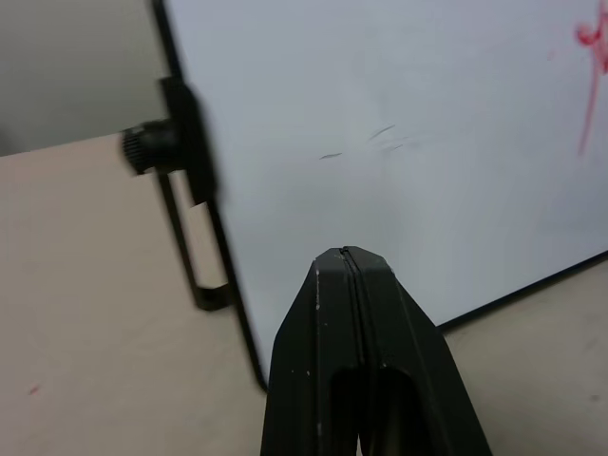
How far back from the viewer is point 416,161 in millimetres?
130

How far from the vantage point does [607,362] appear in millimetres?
145

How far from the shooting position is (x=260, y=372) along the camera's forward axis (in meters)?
0.13

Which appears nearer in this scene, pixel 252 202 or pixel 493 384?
pixel 252 202

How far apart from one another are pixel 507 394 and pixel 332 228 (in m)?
0.09

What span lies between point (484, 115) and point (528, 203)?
1.77 inches

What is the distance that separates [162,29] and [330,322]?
8.5 cm

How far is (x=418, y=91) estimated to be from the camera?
12.3 cm

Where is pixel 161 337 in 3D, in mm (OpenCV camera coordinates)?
(-67, 51, 176)

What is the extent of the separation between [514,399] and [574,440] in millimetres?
20

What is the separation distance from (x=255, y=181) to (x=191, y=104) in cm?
2.8

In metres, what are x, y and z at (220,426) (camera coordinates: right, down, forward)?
(-0.031, 0.072, 0.137)

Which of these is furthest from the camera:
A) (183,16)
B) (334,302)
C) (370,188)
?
(370,188)

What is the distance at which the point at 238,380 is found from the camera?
0.495ft

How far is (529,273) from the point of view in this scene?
0.542ft

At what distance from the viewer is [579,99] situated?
0.15 metres

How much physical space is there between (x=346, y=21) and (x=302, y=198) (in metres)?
0.05

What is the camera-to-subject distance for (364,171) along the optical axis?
4.88 inches

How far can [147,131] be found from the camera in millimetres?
97

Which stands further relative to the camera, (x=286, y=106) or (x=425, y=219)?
(x=425, y=219)

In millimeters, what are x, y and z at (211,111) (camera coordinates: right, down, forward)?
(-26, -33, 103)

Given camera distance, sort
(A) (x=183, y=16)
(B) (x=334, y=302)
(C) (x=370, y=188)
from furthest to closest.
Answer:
(C) (x=370, y=188)
(A) (x=183, y=16)
(B) (x=334, y=302)
